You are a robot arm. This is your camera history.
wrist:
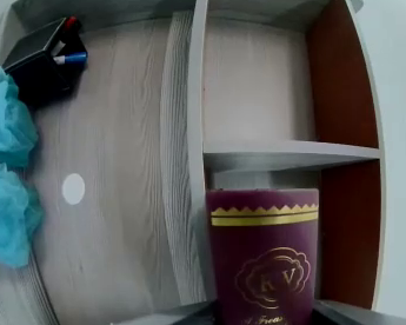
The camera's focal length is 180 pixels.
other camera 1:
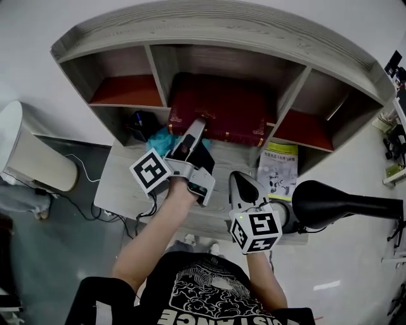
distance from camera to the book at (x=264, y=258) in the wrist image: 6 cm
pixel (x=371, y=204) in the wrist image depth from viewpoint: 15 cm
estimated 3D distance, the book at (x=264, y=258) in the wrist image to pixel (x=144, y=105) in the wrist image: 30 cm
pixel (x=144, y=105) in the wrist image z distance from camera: 30 cm
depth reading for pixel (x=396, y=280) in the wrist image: 22 cm
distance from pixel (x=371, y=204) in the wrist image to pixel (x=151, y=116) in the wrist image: 34 cm
